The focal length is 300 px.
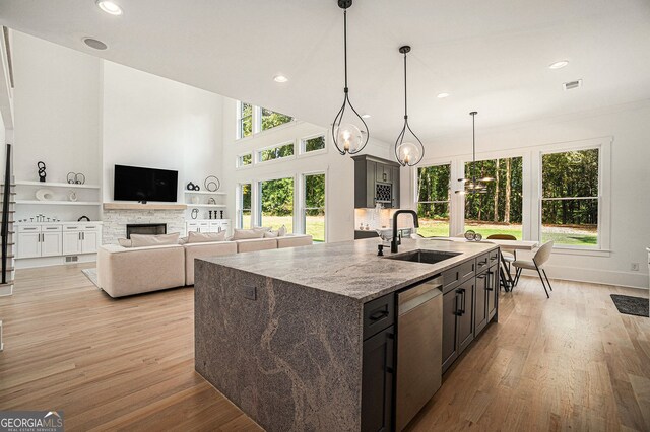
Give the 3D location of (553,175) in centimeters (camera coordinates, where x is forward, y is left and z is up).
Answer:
(568, -434, 76)

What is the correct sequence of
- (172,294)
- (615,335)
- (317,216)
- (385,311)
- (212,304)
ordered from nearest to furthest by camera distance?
(385,311), (212,304), (615,335), (172,294), (317,216)

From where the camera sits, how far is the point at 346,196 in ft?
23.7

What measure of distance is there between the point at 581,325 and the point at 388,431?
312cm

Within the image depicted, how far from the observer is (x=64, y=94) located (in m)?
7.56

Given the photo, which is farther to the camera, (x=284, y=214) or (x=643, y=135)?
(x=284, y=214)

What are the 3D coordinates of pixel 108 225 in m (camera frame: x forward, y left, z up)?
(7.72, 5.61, -0.25)

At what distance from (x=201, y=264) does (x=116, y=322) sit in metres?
1.93

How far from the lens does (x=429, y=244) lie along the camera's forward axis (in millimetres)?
3184

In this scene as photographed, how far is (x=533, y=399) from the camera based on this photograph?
78.5 inches

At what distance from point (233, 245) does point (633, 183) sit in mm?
6744

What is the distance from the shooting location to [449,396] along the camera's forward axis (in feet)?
6.62

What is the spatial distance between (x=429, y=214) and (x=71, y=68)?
9.81m

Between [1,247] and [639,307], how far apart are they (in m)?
8.50

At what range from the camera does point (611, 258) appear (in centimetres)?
505

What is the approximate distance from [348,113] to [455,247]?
3.44 metres

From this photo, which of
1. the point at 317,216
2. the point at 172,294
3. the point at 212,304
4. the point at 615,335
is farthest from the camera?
the point at 317,216

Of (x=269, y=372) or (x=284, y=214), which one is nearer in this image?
(x=269, y=372)

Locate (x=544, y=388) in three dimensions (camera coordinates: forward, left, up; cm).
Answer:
(211, -155, -122)

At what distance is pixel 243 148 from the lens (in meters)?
10.3

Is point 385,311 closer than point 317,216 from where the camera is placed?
Yes

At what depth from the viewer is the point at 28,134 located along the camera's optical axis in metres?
7.04

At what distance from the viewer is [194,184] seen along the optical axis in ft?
33.6
